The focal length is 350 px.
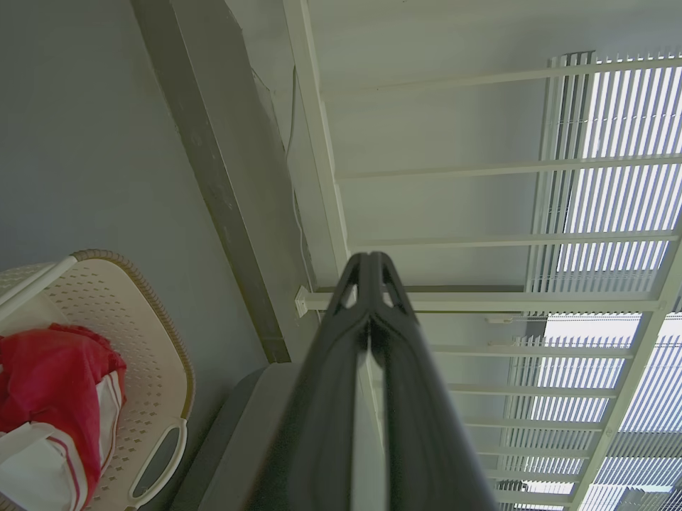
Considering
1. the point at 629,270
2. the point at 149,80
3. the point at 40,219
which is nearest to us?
the point at 40,219

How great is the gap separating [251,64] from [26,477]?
0.857 m

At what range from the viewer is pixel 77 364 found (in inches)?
15.76

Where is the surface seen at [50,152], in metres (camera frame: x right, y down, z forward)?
(-0.374, -0.133, 0.442)

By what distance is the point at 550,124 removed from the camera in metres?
0.784

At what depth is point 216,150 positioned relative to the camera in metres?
0.683

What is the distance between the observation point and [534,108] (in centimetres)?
83.4

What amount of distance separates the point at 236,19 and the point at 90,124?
0.440 metres

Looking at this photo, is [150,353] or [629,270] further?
[629,270]

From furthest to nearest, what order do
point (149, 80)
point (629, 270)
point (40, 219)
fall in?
point (629, 270) > point (149, 80) > point (40, 219)

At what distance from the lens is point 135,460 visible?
0.437 meters

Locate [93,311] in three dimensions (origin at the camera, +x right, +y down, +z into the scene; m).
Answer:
(-0.316, 0.071, 0.448)

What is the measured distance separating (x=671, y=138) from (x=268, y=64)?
0.962 metres

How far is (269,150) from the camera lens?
2.952 feet

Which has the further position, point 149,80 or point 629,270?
point 629,270

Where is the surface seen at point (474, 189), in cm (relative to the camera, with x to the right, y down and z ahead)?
(38.1, -19.1, 97.0)

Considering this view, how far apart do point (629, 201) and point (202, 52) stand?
0.997 m

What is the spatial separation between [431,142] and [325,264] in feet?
1.714

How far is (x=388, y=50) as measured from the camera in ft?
2.619

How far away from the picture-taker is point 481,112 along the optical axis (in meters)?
0.874

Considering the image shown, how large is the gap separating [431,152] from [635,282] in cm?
67.9

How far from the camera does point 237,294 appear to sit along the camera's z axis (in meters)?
0.871

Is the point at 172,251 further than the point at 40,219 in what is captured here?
Yes
